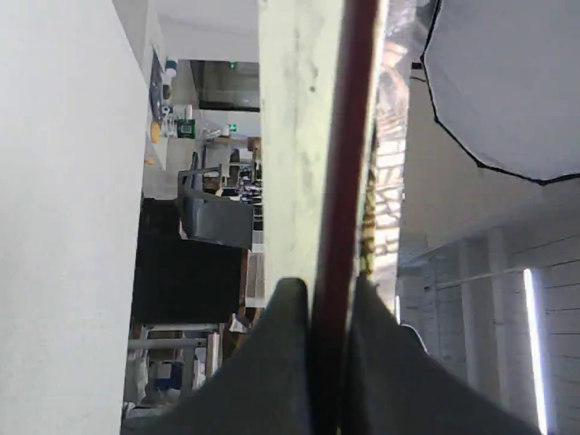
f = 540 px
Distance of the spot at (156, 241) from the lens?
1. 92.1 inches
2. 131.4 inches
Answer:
2. 131.4 inches
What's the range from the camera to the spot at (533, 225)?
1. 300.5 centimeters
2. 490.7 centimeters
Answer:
2. 490.7 centimeters
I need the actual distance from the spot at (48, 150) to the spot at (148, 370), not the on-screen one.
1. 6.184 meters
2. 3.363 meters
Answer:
2. 3.363 meters
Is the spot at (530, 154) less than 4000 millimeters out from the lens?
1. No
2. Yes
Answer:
2. Yes
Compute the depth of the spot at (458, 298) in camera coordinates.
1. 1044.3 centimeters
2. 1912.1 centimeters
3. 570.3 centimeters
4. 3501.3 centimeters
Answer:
3. 570.3 centimeters
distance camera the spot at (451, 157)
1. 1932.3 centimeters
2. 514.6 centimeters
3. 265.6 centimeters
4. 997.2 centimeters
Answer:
2. 514.6 centimeters
